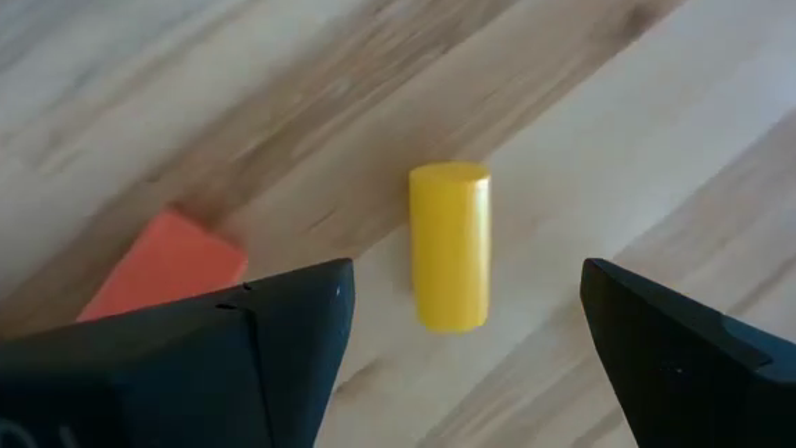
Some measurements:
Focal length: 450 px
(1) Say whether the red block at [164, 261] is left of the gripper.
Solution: yes
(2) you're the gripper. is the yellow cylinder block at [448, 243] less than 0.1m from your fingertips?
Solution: yes
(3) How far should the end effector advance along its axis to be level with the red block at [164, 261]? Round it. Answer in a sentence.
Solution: Moving straight along its axis, the tool tip reaches the level of the red block at [164, 261] after 0.02m.
